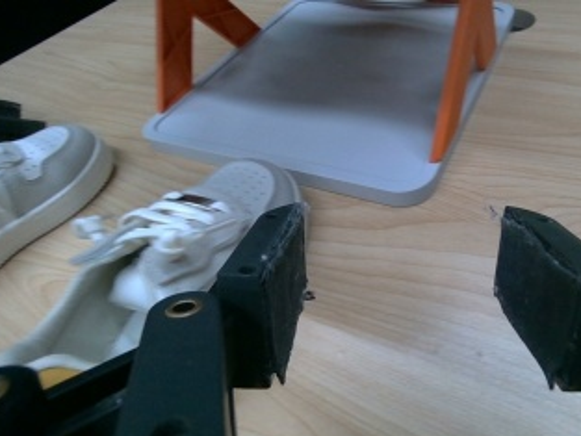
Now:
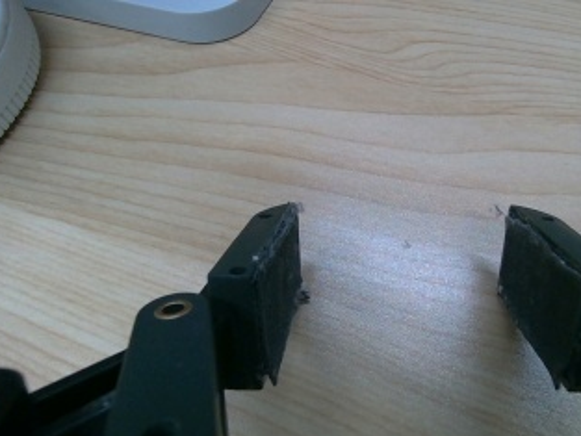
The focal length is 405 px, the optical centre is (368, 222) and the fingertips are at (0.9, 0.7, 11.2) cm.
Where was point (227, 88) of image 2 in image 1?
[422, 240]
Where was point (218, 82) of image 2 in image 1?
[415, 235]
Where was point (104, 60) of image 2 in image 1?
[341, 218]
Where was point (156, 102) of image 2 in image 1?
[379, 250]
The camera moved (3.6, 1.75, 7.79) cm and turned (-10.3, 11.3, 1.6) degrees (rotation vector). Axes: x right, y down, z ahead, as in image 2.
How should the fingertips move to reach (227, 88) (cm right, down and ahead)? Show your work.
In image 1: (422, 240)
Lens distortion: small
With the camera's turn undone = (422, 240) rotated by (10.3, -11.3, -1.6) degrees = (341, 166)
Parallax in x = 341 - 227 = 114 px
Pixels from centre = 341 - 368 = -27 px
Depth = (focal length * move right - pixels from centre * move ahead) / parallax = (405 * 3.6 - (-27) * 7.79) / 114 = (1458 - (-210.33)) / 114 = 1668.33 / 114 = 14.6 cm
Right of the camera = (x - centre x) * depth / focal length = (227 - 368) * 14.6 / 405 = -5.1 cm
Down from the camera = (y - centre y) * depth / focal length = (88 - 222) * 14.6 / 405 = -4.8 cm
Offset = (right, down, depth) - fingertips = (-5.1, -4.8, 14.6) - (0.9, 0.7, 11.2) = (-6.0, -5.5, 3.4) cm
Would closing now pinch that exact spot? no
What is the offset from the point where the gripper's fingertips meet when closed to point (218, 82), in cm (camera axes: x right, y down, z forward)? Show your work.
In image 1: (415, 235)
Lens distortion: small
With the camera's turn undone = (415, 235) rotated by (10.3, -11.3, -1.6) degrees = (334, 161)
Parallax in x = 334 - 218 = 116 px
Pixels from centre = 334 - 368 = -34 px
Depth = (focal length * move right - pixels from centre * move ahead) / parallax = (405 * 3.6 - (-34) * 7.79) / 116 = (1458 - (-264.86)) / 116 = 1722.86 / 116 = 14.9 cm
Right of the camera = (x - centre x) * depth / focal length = (218 - 368) * 14.9 / 405 = -5.5 cm
Down from the camera = (y - centre y) * depth / focal length = (82 - 222) * 14.9 / 405 = -5.2 cm
Offset = (right, down, depth) - fingertips = (-5.5, -5.2, 14.9) - (0.9, 0.7, 11.2) = (-6.4, -5.9, 3.7) cm
Would closing now pinch that exact spot? no
